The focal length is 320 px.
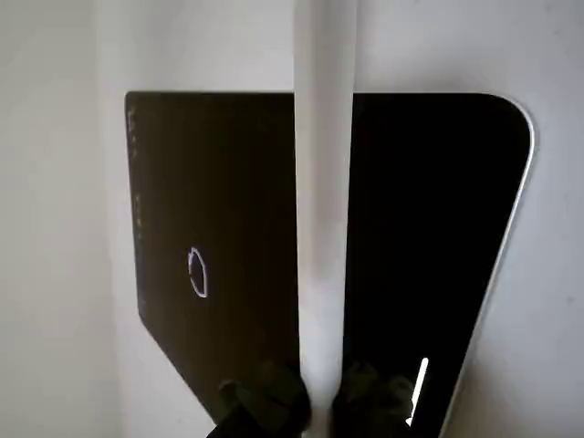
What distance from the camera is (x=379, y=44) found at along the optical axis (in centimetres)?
9.4

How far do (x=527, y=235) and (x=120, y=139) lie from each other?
34.8 centimetres

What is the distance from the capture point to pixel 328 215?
0.08 meters

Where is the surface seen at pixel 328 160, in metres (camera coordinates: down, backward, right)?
(-0.019, -0.077, 0.015)

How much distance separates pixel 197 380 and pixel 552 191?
0.775ft

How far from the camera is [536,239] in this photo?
0.07m

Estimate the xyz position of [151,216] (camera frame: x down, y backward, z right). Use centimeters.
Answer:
(-1.9, -26.7, -9.7)

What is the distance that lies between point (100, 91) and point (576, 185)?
420 mm

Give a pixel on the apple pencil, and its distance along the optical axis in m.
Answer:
(324, 210), 0.080 m

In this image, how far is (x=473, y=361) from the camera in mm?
87

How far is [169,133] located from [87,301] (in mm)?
356

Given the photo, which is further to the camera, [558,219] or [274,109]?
[274,109]

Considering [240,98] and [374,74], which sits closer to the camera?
[374,74]

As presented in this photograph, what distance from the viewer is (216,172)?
0.555 ft

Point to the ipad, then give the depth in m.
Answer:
[429, 228], 0.088 m

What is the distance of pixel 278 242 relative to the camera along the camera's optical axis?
0.14 meters

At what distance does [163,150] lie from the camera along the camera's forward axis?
0.22 metres

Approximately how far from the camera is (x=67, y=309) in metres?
0.45

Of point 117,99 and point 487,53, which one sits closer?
point 487,53
